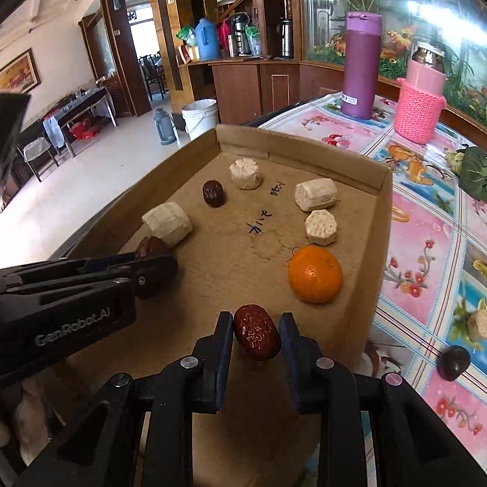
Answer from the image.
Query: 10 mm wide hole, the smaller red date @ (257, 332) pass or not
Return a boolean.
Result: false
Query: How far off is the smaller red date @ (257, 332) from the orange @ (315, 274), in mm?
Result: 47 mm
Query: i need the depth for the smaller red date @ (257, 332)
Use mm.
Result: 112 mm
